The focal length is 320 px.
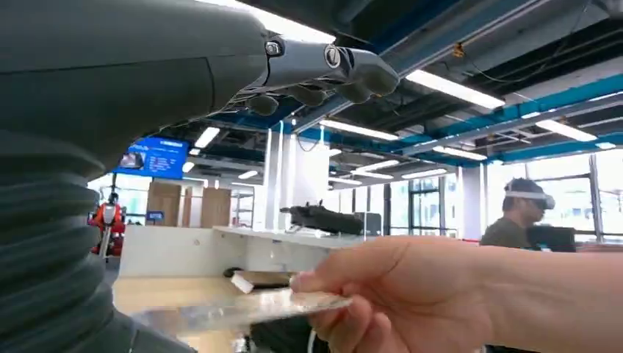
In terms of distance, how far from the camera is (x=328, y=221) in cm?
75.2

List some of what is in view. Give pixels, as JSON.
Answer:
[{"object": "clear card", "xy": [238, 310]}]
